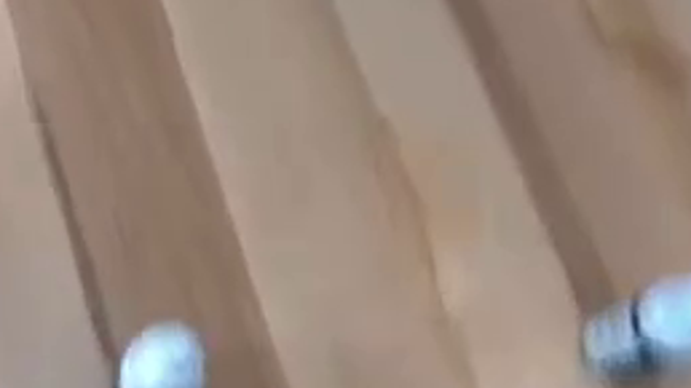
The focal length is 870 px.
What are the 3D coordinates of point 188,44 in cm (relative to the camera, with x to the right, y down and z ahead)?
(-4.6, -4.3, 25.5)

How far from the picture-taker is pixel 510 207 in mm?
265

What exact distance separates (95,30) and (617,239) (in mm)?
161

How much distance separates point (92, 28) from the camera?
0.248 metres

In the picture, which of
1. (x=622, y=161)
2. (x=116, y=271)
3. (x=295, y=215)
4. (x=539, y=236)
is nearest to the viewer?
(x=116, y=271)

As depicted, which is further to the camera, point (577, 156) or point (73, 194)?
point (577, 156)

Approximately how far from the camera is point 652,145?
0.955 ft

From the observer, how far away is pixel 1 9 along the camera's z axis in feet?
0.790

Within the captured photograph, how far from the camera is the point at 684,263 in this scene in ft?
0.903

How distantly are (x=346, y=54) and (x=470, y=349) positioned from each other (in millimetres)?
94

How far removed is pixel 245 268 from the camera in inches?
9.04

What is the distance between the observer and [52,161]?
8.86 inches

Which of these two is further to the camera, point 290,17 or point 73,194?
point 290,17

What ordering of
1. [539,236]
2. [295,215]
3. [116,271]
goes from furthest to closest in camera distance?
[539,236] → [295,215] → [116,271]

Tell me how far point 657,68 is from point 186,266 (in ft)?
0.550

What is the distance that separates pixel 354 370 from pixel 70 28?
125 mm

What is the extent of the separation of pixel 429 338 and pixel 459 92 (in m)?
0.079

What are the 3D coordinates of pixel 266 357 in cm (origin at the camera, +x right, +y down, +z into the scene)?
(-2.0, 4.2, 22.1)

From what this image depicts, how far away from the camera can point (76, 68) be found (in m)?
0.240

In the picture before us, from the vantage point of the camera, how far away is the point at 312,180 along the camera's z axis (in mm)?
248

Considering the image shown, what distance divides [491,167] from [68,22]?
0.423 feet

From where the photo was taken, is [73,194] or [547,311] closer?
[73,194]

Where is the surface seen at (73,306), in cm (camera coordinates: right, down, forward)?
(-6.8, 2.8, 21.0)
